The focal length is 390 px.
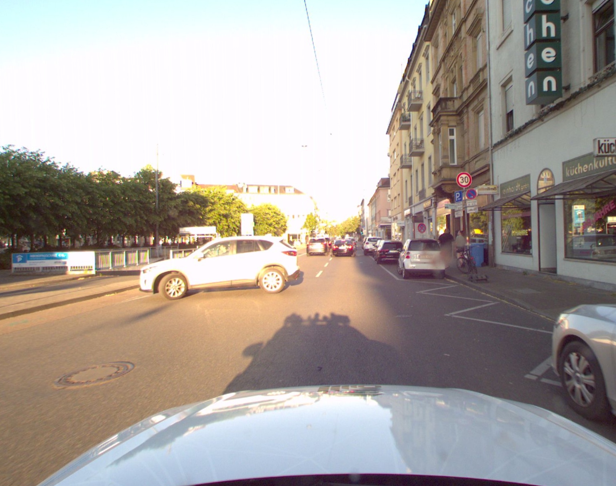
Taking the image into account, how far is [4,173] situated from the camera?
2468 cm

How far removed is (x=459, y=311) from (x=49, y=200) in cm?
2793

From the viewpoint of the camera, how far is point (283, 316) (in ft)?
26.1

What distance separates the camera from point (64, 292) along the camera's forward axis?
13.7 m

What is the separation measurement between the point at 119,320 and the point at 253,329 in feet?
11.2

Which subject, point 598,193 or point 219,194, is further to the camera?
point 219,194

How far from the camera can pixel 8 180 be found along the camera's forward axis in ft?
80.2

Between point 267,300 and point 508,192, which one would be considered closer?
point 267,300

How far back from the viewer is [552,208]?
12428 millimetres

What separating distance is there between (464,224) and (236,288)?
14.4 metres

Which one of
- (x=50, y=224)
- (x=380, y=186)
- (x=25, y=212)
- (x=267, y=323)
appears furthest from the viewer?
(x=380, y=186)

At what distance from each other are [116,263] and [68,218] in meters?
9.08

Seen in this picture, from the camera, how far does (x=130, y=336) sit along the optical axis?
6789 mm

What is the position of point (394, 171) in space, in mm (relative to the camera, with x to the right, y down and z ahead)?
(11935, -9518, 51550)

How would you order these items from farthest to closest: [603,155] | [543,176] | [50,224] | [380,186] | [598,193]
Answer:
[380,186] → [50,224] → [543,176] → [598,193] → [603,155]

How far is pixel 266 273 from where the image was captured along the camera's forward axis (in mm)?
11297

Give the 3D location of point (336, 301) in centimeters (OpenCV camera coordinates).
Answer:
(77, 144, 970)

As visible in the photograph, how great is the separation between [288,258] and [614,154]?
845 centimetres

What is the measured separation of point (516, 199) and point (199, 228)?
34.8m

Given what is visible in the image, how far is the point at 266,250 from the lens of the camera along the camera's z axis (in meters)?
11.4

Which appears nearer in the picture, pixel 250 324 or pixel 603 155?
pixel 250 324

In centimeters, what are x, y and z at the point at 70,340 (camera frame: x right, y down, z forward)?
(-386, 158, 685)

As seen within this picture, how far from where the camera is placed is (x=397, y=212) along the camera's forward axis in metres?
49.8
